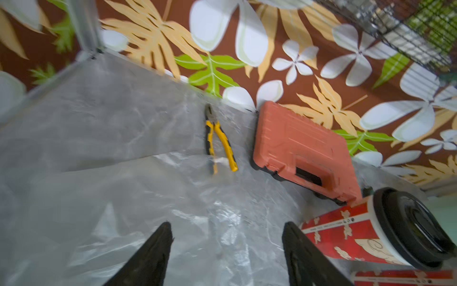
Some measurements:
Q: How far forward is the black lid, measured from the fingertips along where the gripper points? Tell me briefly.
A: Close to 5 cm.
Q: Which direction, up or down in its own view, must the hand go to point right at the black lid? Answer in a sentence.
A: Shift down, then it points at the black lid.
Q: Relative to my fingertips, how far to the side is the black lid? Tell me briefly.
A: Roughly 21 cm right for the black lid.
